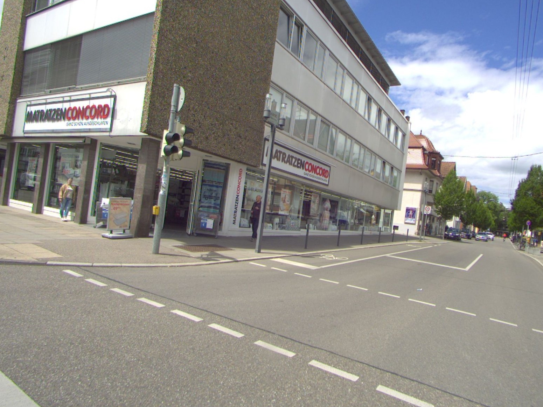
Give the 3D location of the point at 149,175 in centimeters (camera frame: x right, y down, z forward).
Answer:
(-360, -81, 1065)

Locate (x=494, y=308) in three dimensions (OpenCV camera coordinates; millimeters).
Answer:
(4692, 2120, 6867)

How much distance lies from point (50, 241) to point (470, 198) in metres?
64.2

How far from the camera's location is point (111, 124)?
36.5 ft

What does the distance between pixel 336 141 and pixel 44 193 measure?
14065 millimetres

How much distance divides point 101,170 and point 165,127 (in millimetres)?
5301

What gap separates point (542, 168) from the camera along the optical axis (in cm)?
3371

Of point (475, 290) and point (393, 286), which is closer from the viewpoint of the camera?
point (393, 286)

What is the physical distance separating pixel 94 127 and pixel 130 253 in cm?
562

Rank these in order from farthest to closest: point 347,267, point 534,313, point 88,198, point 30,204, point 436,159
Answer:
point 436,159 > point 30,204 > point 88,198 > point 347,267 > point 534,313

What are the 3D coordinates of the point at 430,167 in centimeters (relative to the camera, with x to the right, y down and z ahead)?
(2016, -440, 4236)

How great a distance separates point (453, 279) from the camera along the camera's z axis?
33.4 feet

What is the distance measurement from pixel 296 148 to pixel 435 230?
40320mm

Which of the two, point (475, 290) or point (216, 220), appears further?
point (216, 220)

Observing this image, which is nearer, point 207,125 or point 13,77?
point 207,125

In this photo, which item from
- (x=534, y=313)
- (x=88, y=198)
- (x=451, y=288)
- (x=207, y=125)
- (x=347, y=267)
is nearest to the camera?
(x=534, y=313)

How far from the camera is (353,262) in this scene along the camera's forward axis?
11330mm

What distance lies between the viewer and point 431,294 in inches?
297

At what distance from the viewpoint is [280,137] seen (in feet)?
49.3

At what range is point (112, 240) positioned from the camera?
9.63 m

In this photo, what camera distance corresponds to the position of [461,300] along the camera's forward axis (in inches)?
285

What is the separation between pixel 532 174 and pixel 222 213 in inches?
1409

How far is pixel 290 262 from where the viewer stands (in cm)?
1002
